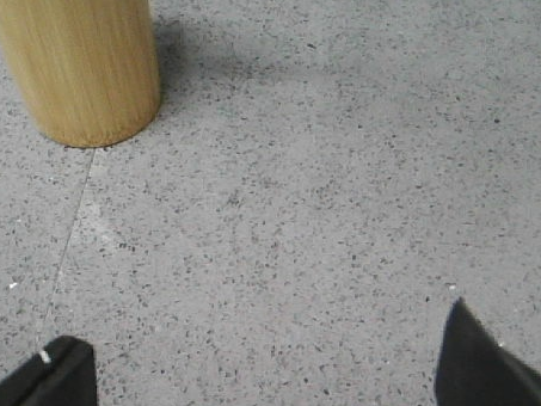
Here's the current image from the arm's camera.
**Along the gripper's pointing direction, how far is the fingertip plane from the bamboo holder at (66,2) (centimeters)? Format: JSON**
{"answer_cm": 17.9}

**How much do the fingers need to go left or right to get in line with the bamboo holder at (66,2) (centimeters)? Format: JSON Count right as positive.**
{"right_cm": -8.6}

